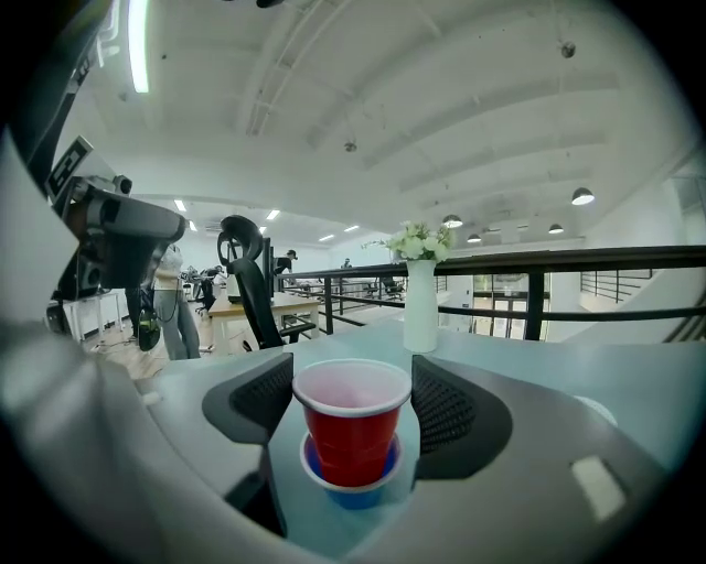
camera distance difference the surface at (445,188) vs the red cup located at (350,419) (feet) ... 13.0
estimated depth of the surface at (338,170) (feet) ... 10.7
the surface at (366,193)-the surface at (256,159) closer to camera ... surface at (256,159)
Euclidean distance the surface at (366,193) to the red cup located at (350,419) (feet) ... 14.6
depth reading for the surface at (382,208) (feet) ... 14.6
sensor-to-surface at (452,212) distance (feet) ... 16.1
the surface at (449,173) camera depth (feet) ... 11.4
